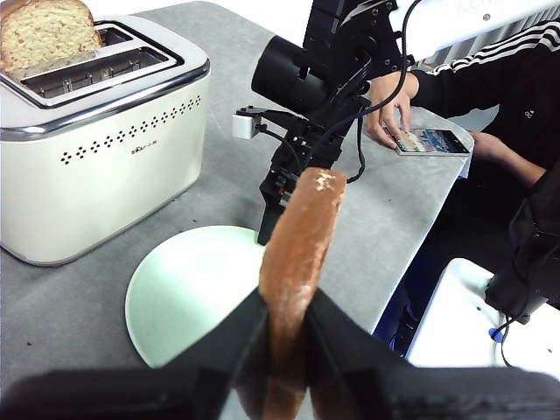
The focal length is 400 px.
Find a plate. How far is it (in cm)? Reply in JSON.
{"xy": [199, 275], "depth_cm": 44.7}
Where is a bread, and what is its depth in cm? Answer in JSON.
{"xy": [298, 245], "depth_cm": 10.6}
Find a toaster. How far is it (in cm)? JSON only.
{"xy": [101, 131], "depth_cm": 34.6}
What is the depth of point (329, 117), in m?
0.405
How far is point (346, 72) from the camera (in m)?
0.382
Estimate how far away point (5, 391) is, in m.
0.331
